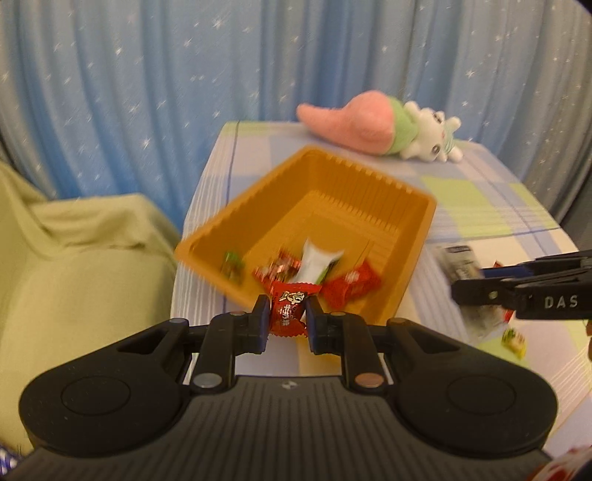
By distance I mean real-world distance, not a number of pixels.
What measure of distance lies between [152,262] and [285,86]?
2.046 feet

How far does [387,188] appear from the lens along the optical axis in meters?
0.369

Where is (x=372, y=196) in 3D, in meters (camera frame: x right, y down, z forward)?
(0.121, -0.056, 0.387)

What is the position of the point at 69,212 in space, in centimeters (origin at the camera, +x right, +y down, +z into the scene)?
(-70.6, -7.1, 67.8)

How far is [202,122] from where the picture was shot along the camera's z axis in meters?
0.701

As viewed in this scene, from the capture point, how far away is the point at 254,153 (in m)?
0.533

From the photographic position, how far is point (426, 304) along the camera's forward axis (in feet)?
0.991

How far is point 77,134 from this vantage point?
0.651 metres

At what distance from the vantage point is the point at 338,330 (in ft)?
0.320

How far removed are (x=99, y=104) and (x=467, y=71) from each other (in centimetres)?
111.2

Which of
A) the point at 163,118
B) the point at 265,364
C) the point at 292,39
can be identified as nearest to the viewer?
the point at 265,364

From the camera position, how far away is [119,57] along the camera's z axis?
496 mm

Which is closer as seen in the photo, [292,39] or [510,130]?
[292,39]

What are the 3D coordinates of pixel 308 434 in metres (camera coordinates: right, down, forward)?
(0.004, 0.039, 0.044)

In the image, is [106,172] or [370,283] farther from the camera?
[106,172]

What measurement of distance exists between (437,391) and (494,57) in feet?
3.081

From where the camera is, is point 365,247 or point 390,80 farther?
point 390,80

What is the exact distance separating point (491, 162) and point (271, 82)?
0.647 m

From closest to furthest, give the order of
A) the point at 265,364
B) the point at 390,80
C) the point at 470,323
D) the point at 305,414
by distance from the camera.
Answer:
the point at 305,414 → the point at 265,364 → the point at 470,323 → the point at 390,80

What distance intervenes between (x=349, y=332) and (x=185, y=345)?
57mm

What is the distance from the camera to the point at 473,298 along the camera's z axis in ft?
0.485

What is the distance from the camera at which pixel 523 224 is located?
0.422m

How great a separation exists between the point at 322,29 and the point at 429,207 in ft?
1.798
